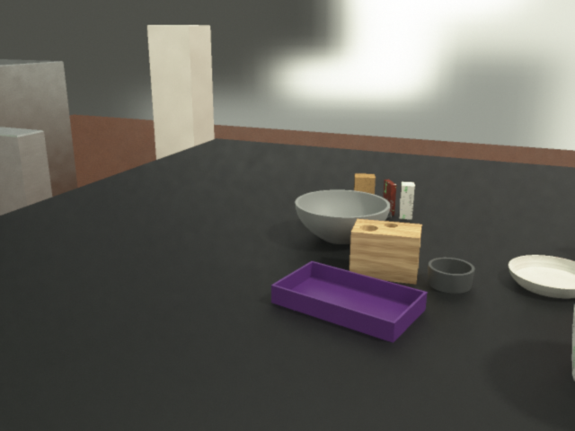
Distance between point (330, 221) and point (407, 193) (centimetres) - 20.8 centimetres
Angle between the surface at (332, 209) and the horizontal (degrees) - 53 degrees
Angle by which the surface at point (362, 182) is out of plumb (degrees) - 0 degrees
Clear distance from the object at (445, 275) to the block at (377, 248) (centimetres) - 1.2 centimetres
